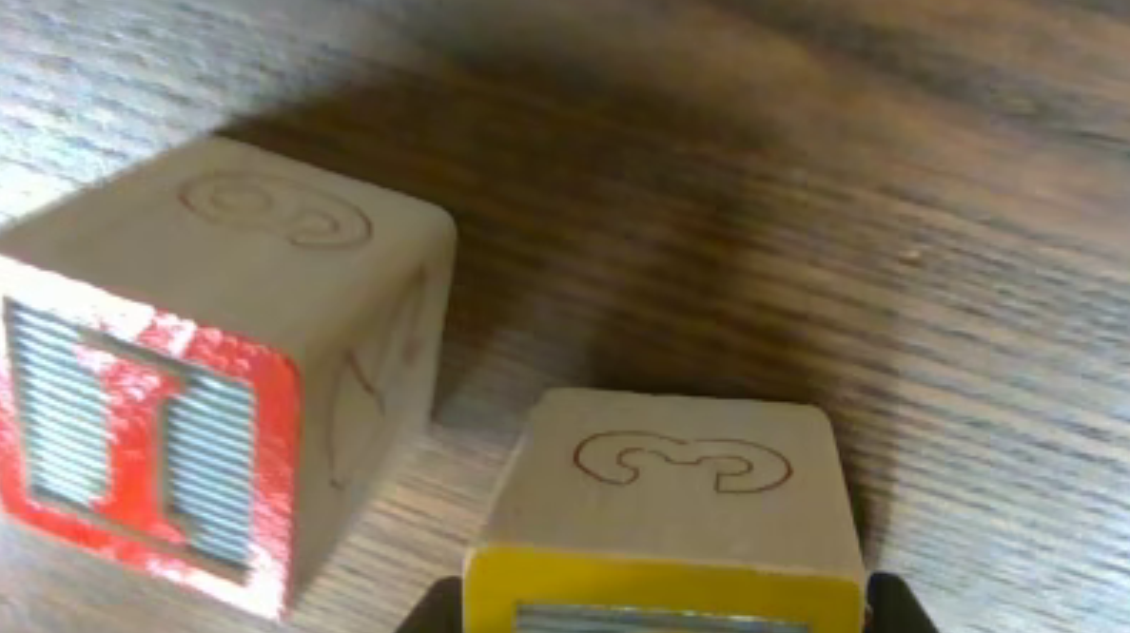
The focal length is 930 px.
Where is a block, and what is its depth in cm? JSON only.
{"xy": [209, 306], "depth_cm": 7.2}
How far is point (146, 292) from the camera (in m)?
0.07
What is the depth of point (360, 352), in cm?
7.8
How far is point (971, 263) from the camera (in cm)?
8.3
